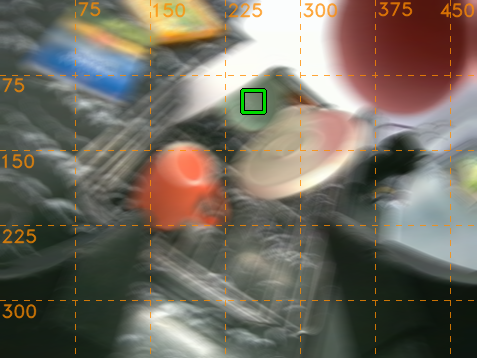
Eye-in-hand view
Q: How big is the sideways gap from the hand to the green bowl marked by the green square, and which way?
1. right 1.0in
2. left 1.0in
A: 1. right 1.0in
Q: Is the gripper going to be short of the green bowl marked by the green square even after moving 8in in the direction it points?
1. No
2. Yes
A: 2. Yes
